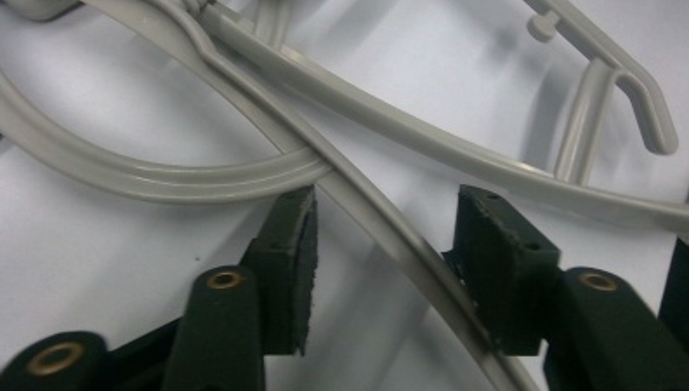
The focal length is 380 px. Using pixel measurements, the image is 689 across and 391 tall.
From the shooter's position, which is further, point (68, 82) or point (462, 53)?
point (462, 53)

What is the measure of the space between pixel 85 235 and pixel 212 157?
0.04m

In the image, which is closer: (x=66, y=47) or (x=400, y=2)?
(x=66, y=47)

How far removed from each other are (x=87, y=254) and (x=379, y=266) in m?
0.08

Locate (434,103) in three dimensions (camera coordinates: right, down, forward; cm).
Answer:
(3.3, -3.3, 13.5)

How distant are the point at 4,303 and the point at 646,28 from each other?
251mm

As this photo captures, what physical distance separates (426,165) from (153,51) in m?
0.10

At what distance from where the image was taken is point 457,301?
9.0 centimetres

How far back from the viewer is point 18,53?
0.393 ft

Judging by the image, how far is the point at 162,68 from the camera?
12.5 centimetres

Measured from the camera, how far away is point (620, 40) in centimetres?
15.7

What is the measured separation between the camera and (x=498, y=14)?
15.4 centimetres

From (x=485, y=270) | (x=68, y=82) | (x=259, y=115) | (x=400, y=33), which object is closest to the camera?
(x=485, y=270)

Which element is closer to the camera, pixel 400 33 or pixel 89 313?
pixel 89 313

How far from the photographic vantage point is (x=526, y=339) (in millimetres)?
70

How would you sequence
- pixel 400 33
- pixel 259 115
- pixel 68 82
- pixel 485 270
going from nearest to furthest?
pixel 485 270 < pixel 259 115 < pixel 68 82 < pixel 400 33

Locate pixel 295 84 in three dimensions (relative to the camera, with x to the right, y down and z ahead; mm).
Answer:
(-15, -35, 120)

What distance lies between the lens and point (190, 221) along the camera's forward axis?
0.11 m

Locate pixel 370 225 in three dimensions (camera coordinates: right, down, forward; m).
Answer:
(0.007, 0.007, 0.095)

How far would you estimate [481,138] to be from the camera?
0.13 m

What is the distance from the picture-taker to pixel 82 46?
12.4cm

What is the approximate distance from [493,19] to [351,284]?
4.79 inches
